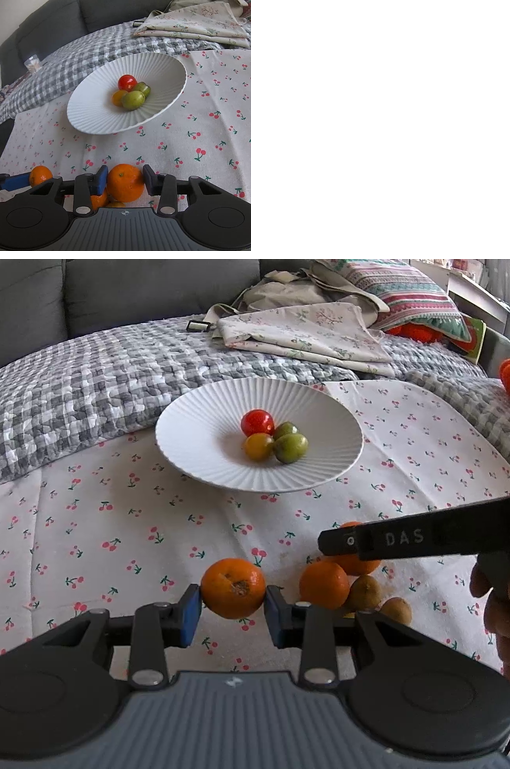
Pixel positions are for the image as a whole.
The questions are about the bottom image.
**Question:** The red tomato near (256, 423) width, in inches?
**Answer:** 1.4

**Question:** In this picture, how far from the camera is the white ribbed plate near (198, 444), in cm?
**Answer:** 29.2

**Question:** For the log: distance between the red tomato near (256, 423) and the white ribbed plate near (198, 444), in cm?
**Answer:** 6.5

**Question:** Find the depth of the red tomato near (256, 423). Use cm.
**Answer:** 29.4

